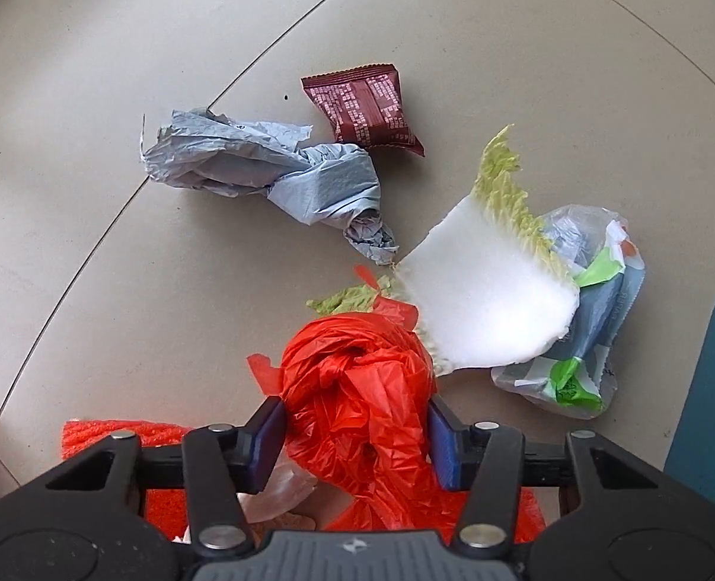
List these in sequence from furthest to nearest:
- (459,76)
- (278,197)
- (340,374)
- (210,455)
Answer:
(459,76)
(278,197)
(340,374)
(210,455)

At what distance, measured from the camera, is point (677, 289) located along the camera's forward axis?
0.766 feet

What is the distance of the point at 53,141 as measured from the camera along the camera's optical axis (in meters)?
0.254

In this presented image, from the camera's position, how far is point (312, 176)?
20.3 centimetres

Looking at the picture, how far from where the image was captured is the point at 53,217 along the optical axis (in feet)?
0.802

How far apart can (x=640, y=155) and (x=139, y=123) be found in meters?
0.339

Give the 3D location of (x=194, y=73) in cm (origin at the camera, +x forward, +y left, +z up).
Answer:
(26.1, 11.1, 14.9)

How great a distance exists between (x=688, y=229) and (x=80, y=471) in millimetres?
338

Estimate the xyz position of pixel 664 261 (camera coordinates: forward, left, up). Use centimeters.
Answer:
(23.5, -19.9, 1.9)

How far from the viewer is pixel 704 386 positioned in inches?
8.26

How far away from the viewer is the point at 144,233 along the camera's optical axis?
9.61 inches

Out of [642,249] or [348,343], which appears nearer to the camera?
[348,343]

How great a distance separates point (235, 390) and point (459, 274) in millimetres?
136

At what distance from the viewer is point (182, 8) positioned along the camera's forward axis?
27.0 cm

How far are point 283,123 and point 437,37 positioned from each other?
0.123m

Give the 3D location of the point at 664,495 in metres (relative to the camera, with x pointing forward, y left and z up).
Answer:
(0.059, -0.056, -0.037)

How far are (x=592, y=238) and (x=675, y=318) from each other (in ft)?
0.306

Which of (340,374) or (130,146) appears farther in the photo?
(130,146)

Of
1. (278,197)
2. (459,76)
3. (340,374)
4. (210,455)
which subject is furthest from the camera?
(459,76)

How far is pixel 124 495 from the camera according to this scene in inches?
2.56

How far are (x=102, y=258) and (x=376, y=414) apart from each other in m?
0.207

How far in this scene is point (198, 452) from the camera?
0.086 m

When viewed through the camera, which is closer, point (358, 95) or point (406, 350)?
point (406, 350)
